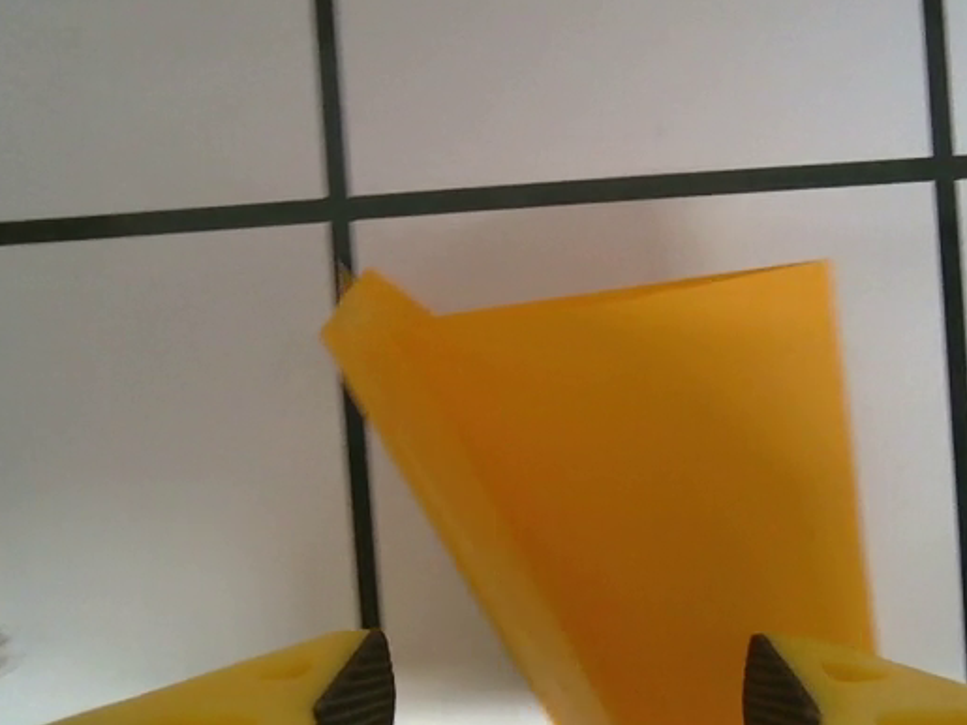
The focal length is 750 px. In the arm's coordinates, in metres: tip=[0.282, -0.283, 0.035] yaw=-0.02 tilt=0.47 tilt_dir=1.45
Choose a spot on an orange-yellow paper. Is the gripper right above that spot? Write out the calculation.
Orange-yellow paper: pixel (626, 457)
Going straight down, the gripper lands at: (559, 606)
Gap right in the image: about 0.011 m
Gap up in the image: about 0.024 m
Image right, in the arm's axes = (cos(yaw), sin(yaw)) = (cos(-0.02), sin(-0.02)) = (1.000, -0.020)
Image up, in the arm's axes = (-sin(yaw), cos(yaw)) = (0.020, 1.000)
Move = gap right * image right + gap up * image up = 0.011 * (1.000, -0.020) + 0.024 * (0.020, 1.000) = (0.011, 0.024) m
New position = tip + move = (0.282, -0.283) + (0.011, 0.024) = (0.293, -0.259) m
Length of the move = sqrt(0.011^2 + 0.024^2) = 0.026 m
Lined up (within 0.02 m)? 0.026 >= 0.02, so no
